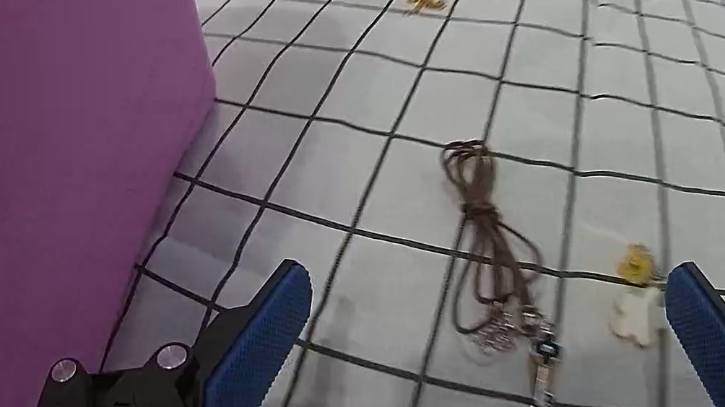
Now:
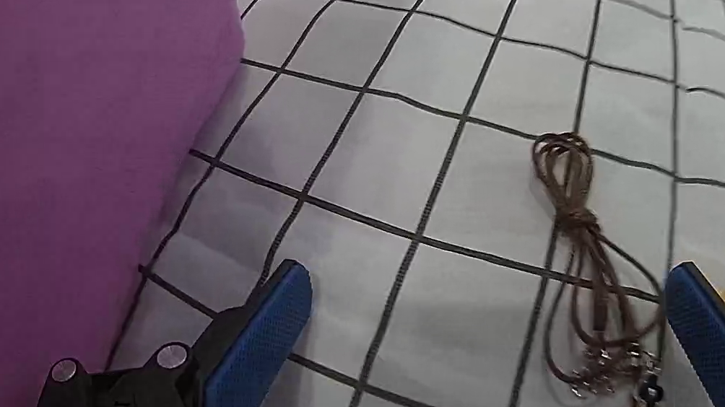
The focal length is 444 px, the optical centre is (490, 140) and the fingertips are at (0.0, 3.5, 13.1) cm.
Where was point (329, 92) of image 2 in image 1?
[284, 122]
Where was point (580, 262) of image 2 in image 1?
[483, 243]
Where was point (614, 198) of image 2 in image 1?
[515, 191]
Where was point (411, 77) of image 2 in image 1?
[350, 106]
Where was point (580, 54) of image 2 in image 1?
[494, 76]
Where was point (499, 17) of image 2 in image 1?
[425, 50]
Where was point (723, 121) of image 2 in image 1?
[625, 121]
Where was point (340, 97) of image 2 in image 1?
[293, 125]
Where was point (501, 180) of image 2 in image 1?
[420, 182]
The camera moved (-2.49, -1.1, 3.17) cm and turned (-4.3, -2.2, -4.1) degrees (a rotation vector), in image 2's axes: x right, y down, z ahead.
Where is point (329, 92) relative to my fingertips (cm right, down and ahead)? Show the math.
Same point in image 1: (284, 122)
Lens distortion: too large to triangulate
Depth ≈ 15.5 cm
Right of the camera ≈ -5.9 cm
Down from the camera ≈ -1.8 cm
Offset = (right, down, depth) − fingertips = (-5.9, -1.8, 15.5) − (0.0, 3.5, 13.1) = (-5.9, -5.3, 2.4) cm
If I closed now, would that point be between the fingertips? no
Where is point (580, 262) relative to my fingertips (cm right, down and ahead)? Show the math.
Same point in image 1: (483, 243)
Lens distortion: small
With the camera's turn undone = (483, 243) rotated by (4.3, 2.2, 4.1) degrees = (494, 208)
Disparity in x = 494 − 580 = -86 px
Pixels from centre = 494 − 490 = 4 px
Depth = (focal length × move right − pixels from centre × move ahead) ÷ disparity = (444 × (-2.49) − 4 × 3.17) ÷ (-86) = (-1105.56 − 12.68) ÷ (-86) = -1118.24 ÷ (-86) = 13.0 cm
Right of the camera ≈ 2.8 cm
Down from the camera ≈ 3.7 cm
Offset = (right, down, depth) − fingertips = (2.8, 3.7, 13.0) − (0.0, 3.5, 13.1) = (2.8, 0.2, -0.1) cm
If I closed now, would that point be between the fingertips? maybe
